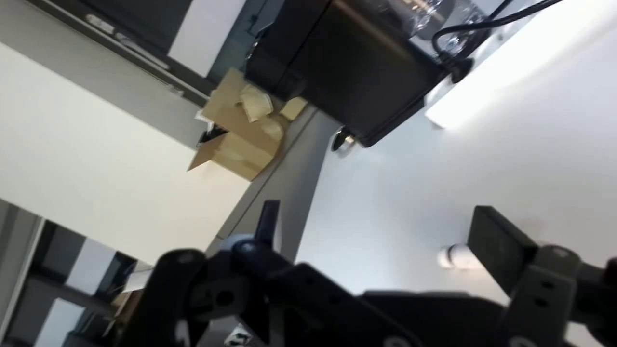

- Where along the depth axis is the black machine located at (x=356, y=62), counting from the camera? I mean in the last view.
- approximately 0.61 m
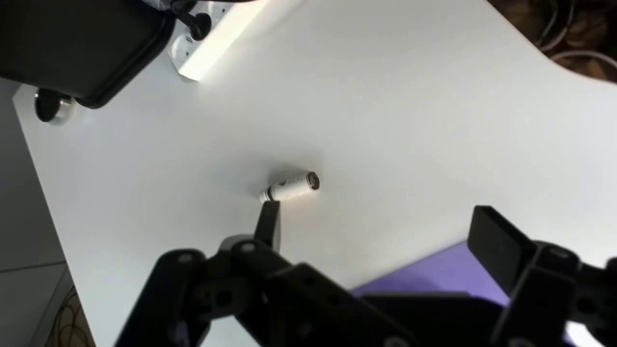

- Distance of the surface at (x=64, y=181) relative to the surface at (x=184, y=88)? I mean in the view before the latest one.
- approximately 0.92 m
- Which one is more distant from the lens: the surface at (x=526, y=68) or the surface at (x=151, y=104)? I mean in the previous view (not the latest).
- the surface at (x=151, y=104)
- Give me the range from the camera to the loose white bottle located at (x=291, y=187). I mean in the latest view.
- approximately 0.44 m
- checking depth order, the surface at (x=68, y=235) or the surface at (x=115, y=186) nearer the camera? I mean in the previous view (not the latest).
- the surface at (x=115, y=186)
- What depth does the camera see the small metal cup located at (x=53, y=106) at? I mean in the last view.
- approximately 0.71 m
